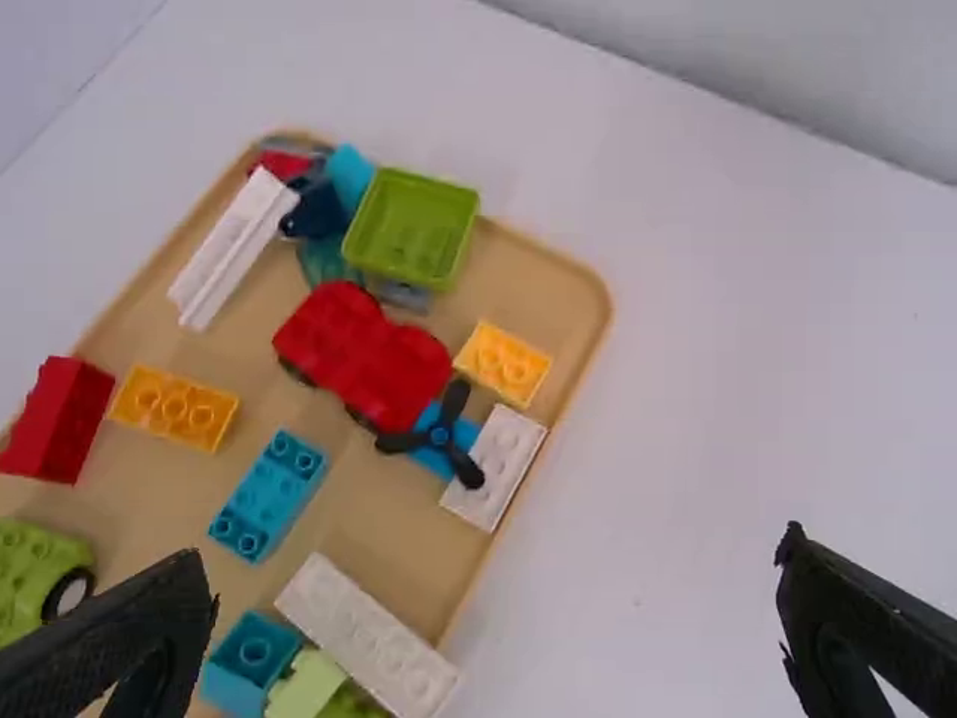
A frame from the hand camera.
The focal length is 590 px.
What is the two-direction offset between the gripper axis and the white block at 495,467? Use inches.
right by 0.1 in, down by 4.6 in
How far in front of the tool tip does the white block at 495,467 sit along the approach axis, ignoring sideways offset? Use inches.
7.5 in
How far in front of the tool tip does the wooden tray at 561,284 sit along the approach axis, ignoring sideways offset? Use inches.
11.1 in
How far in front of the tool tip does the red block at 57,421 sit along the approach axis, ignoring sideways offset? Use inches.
7.4 in
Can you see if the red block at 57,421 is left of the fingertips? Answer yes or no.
yes
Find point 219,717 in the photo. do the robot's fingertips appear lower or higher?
higher
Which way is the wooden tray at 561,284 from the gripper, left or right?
right
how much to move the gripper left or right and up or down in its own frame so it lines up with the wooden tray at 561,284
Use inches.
right by 1.7 in, down by 1.7 in
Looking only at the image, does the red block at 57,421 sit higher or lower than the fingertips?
higher
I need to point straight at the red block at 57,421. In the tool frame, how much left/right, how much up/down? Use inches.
left by 9.0 in, down by 3.4 in
